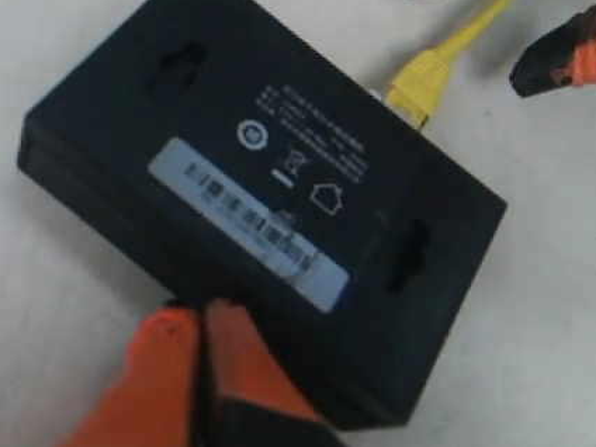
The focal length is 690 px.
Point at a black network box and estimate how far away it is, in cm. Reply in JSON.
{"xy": [205, 139], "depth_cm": 11.9}
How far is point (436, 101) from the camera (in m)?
0.163
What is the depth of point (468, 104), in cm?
18.1
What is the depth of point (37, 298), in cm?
13.0
